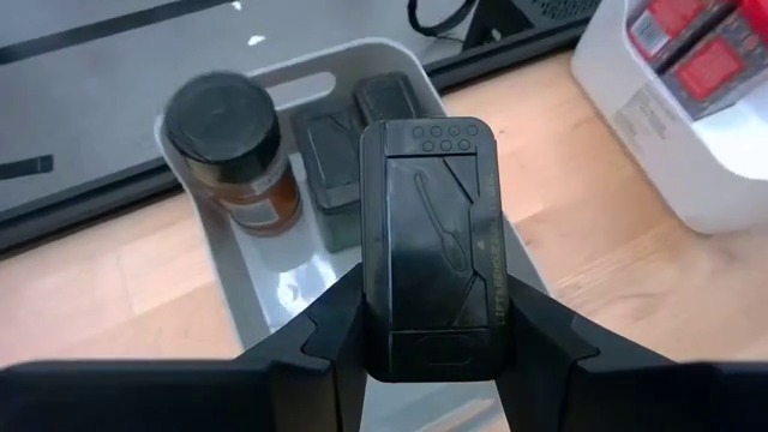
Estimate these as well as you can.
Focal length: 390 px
> Does the dark rectangular spice tin at (427, 228) measure over 0.05 metres across?
no
> Someone wants to drag the dark rectangular spice tin at (427, 228) to the dark-lidded jar. Do they drag it right or left in the picture?
left
> would the dark rectangular spice tin at (427, 228) travel farther from the camera or closer to it on its way to the dark-lidded jar?
farther
> On the screen, which way vertically is the dark-lidded jar from the dark rectangular spice tin at (427, 228)? Up or down?
up
